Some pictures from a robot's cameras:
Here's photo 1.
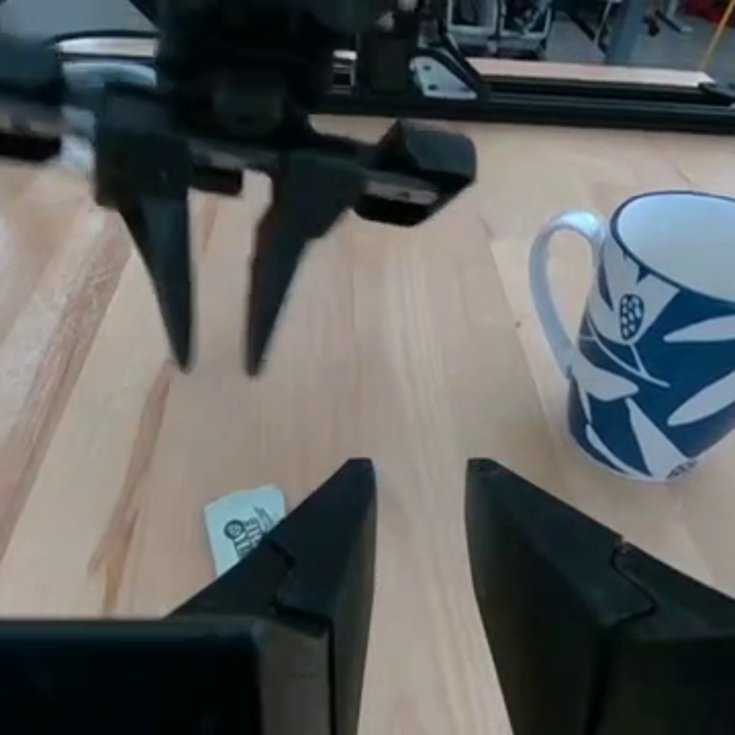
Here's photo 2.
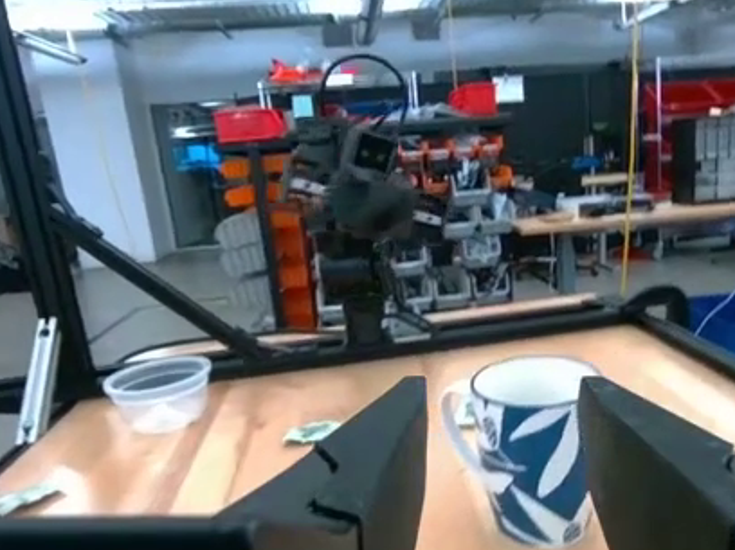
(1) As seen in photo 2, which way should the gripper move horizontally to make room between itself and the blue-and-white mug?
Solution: left
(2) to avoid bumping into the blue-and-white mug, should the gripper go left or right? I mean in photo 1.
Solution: left
